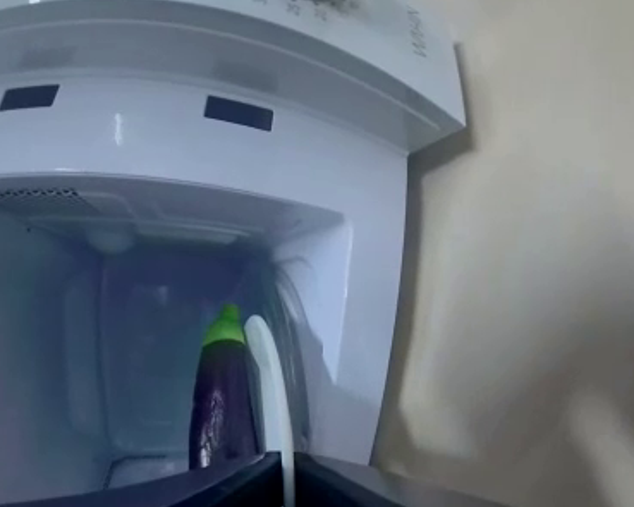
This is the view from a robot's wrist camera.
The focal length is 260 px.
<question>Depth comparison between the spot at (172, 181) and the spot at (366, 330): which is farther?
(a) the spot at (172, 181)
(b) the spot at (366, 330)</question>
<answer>(b)</answer>
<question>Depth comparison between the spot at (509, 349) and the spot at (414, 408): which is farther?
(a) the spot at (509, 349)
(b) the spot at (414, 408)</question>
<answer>(b)</answer>
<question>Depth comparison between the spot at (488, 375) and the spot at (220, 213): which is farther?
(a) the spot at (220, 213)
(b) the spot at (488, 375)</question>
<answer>(a)</answer>
